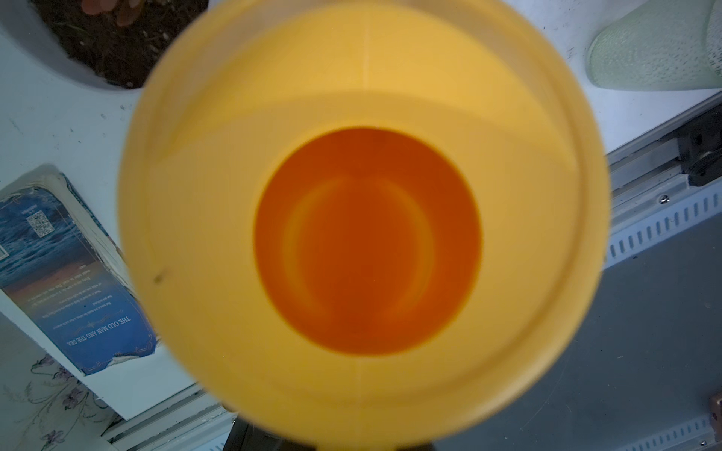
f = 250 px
Query: Going by depth from the camera, is the spot at (59, 341) the nearer one relative to the spot at (602, 362)?
Result: yep
Query: Looking at this photo, is the spot at (615, 227) or the spot at (136, 409) farther from where the picture was taken? Use a full sentence.
Result: Ranking the spot at (615, 227) and the spot at (136, 409) by depth, the farther comes out as the spot at (136, 409).
Query: depth from camera for the spot at (281, 386)
Measure in millimeters. Use a full sentence.
Result: The spot at (281, 386) sits 70 millimetres from the camera.
Query: Which one is more in the foreground, the spot at (357, 367) or the spot at (67, 118)? Use a full sentence.
Result: Measured from the camera, the closer of the spot at (357, 367) and the spot at (67, 118) is the spot at (357, 367).
